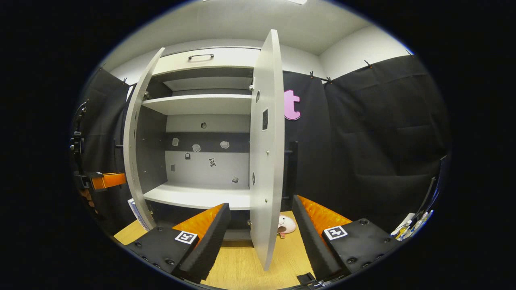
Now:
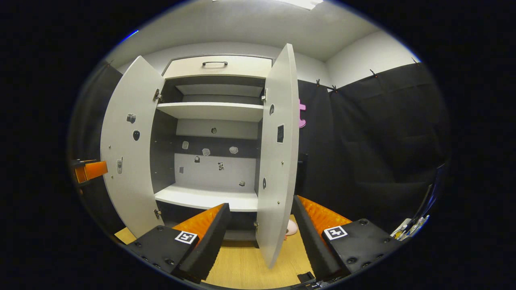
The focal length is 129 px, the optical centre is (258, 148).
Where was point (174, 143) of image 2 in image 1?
[164, 141]
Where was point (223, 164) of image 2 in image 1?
[214, 160]
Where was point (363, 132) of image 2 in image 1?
[360, 123]
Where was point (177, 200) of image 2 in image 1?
[169, 199]
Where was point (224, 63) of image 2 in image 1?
[210, 55]
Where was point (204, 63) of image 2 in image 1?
[190, 57]
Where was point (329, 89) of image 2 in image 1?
[323, 81]
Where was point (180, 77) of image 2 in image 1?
[167, 73]
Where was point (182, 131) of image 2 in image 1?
[172, 128]
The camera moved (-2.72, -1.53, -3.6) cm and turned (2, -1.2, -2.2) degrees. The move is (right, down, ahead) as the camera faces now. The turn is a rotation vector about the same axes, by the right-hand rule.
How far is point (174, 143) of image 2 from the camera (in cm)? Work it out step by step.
Same point in image 1: (164, 141)
Lens distortion: too large to triangulate
Depth ≈ 63.9 cm
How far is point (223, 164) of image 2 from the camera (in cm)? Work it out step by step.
Same point in image 1: (214, 160)
Lens distortion: small
Corrected for the turn = (214, 160) rotated by (-2, 1.2, 2.2) degrees = (216, 163)
Disparity in x = 216 − 223 = -7 px, too small to triangulate
Depth ≈ 71.9 cm
